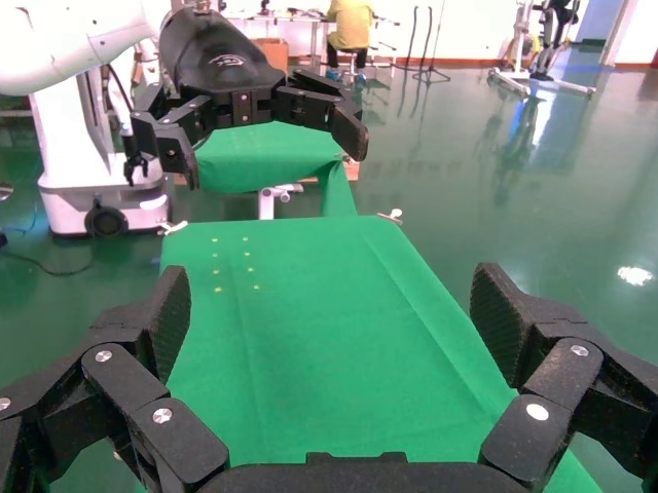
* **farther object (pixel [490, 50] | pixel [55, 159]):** pixel [490, 50]
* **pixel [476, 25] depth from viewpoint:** 4.6 m
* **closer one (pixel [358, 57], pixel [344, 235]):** pixel [344, 235]
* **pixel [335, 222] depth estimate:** 1.1 m
